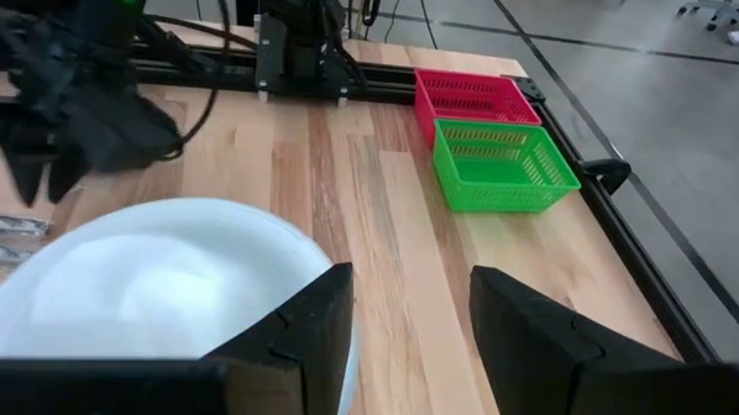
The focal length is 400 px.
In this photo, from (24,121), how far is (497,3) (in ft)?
12.857

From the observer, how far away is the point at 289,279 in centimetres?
13.3

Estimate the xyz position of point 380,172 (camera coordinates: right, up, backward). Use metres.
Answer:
(0.013, 0.043, -0.491)

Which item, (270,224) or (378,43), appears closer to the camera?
(270,224)

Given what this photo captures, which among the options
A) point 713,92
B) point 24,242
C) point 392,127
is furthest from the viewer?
point 713,92

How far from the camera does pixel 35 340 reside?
0.108m

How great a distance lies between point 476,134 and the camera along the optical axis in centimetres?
51.3

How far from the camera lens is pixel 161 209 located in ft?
0.466

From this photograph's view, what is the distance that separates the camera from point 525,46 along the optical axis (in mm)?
3018

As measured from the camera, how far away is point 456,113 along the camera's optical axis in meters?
0.603

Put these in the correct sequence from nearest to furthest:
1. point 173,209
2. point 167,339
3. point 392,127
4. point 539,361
1. point 539,361
2. point 167,339
3. point 173,209
4. point 392,127

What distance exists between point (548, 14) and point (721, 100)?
153.1 cm

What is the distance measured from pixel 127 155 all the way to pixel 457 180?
0.307 metres

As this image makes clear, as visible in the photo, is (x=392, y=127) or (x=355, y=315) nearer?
(x=355, y=315)

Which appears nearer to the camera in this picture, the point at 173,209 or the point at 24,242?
the point at 173,209

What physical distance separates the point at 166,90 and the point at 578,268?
54.6 cm

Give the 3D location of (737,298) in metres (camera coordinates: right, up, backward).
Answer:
(1.587, -0.392, -1.695)

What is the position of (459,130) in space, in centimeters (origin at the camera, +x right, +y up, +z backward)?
(11.3, 9.8, -50.5)

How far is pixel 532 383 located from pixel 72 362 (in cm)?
6.9

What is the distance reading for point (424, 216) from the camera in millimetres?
456

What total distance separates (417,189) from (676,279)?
70.50 inches

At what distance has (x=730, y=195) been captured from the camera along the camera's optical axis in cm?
219.9

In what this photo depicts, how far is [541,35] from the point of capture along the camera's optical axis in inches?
126.99
